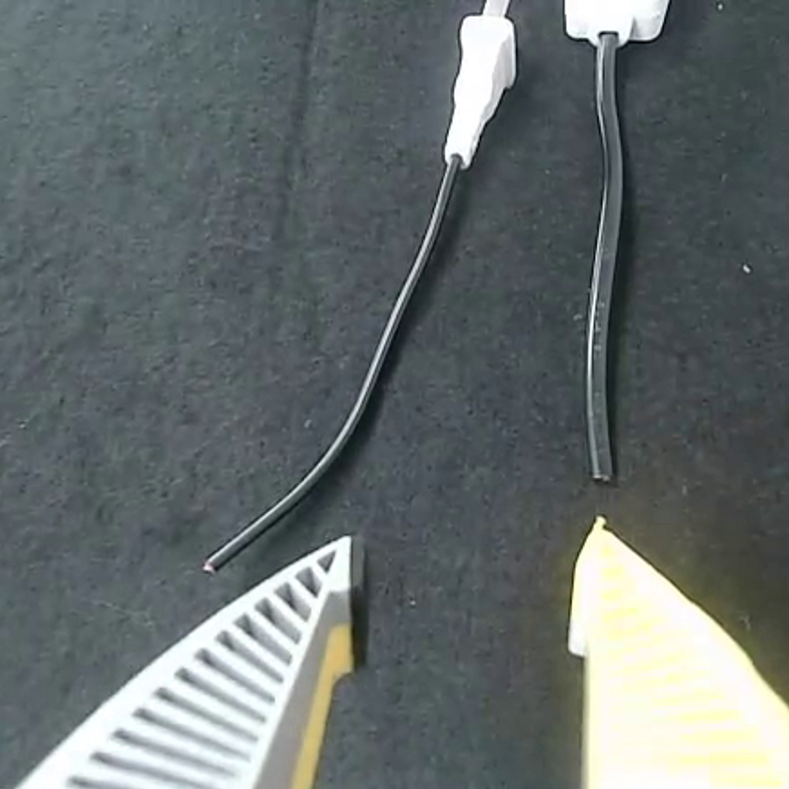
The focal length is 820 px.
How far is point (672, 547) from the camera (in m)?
0.179
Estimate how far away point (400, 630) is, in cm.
18.0
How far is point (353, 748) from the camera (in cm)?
17.1
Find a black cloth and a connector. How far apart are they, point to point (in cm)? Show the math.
Black cloth: pixel (133, 221), depth ≈ 24.3 cm
Connector: pixel (485, 73), depth ≈ 22.7 cm
Offset in the image plane ≈ 10.8 cm
Depth offset = 24.3 - 22.7 = 1.6 cm
Distance = √(offset in the image plane² + depth offset²) = √(10.8² + 1.6²) = 10.9 cm
